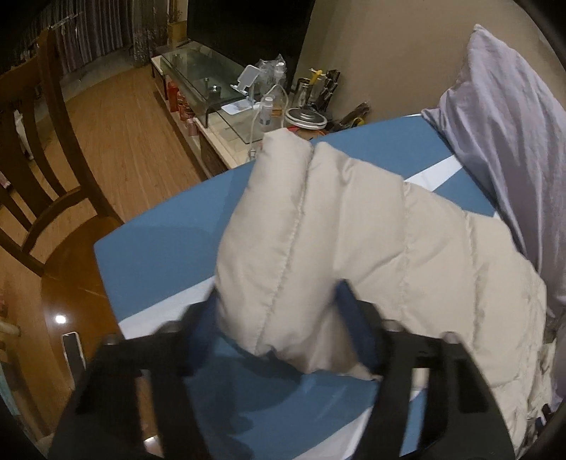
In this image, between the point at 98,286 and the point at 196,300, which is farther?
the point at 98,286

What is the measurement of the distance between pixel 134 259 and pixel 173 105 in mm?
1416

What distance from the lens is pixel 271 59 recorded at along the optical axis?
2.034 ft

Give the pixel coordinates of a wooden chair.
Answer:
(42, 170)

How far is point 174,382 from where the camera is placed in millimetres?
47

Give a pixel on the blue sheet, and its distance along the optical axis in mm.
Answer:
[159, 255], 133 mm

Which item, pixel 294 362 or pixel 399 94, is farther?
pixel 399 94

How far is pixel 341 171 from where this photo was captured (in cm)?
14.9

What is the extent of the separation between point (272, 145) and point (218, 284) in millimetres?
91

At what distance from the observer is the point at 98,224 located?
0.46 m

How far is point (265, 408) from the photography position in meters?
0.10

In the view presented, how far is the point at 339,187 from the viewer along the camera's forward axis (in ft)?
0.46

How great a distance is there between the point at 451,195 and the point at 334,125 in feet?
1.93

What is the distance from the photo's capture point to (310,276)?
106mm

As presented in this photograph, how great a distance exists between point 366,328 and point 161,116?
1.83 metres

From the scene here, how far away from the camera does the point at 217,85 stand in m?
0.80

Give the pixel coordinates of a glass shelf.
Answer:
(205,85)

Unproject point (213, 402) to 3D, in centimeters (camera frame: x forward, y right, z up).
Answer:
(9.6, -4.1, -10.3)

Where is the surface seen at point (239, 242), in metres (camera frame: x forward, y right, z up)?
(0.111, -0.021, -0.006)

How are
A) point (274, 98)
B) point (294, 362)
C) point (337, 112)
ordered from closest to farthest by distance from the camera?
point (294, 362)
point (274, 98)
point (337, 112)
